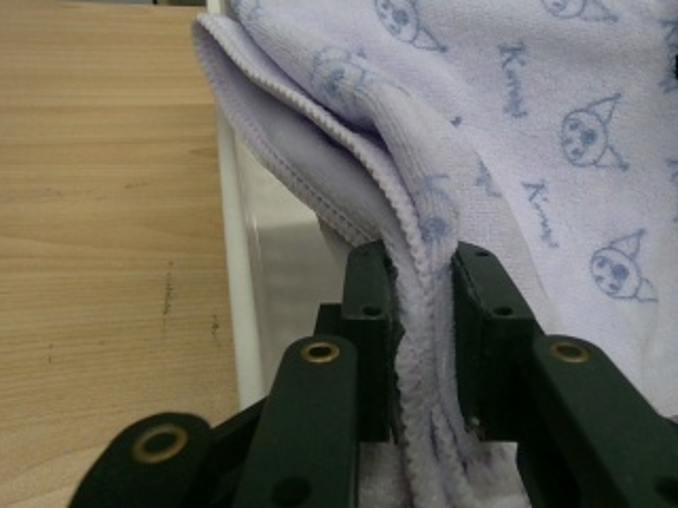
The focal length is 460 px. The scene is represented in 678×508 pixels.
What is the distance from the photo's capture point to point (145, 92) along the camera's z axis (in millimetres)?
305

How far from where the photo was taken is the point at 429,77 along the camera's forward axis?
6.29 inches

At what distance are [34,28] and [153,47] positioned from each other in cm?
8.2

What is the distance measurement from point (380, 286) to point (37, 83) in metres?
0.311

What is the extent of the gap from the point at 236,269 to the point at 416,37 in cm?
11.0

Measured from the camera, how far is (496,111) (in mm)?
166

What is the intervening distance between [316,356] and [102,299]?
0.169 meters

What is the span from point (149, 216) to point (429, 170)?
18.4 centimetres

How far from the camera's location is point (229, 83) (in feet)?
0.405

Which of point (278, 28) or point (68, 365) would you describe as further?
point (68, 365)

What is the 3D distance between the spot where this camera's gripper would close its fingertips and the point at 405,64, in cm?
8.6

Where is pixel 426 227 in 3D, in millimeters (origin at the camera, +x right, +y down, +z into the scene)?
(18, -6, 95)

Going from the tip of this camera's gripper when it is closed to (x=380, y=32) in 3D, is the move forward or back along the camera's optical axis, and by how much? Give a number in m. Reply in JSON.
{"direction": "forward", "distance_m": 0.042}

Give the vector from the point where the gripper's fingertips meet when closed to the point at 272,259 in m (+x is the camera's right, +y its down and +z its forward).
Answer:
(-0.050, -0.005, 0.118)

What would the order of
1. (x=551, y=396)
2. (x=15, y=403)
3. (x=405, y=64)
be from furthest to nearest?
(x=15, y=403) → (x=405, y=64) → (x=551, y=396)

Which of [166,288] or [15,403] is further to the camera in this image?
[166,288]

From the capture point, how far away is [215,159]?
0.271 metres

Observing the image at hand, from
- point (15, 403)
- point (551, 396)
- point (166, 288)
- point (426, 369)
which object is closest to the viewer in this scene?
point (551, 396)

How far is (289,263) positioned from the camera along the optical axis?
230 mm

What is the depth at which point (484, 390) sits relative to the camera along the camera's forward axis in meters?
0.079

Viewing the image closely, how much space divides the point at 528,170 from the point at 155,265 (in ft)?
0.559

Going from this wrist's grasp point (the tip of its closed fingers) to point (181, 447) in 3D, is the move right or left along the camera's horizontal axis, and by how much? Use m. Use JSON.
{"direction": "left", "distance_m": 0.037}

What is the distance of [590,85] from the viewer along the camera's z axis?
165mm

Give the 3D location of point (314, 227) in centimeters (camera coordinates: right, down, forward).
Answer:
(-1.2, -1.4, 24.5)

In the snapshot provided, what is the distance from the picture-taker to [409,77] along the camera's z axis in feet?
0.515

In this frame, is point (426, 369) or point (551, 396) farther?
point (426, 369)

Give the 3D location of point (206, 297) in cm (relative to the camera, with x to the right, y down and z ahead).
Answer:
(-6.0, 2.0, 21.4)
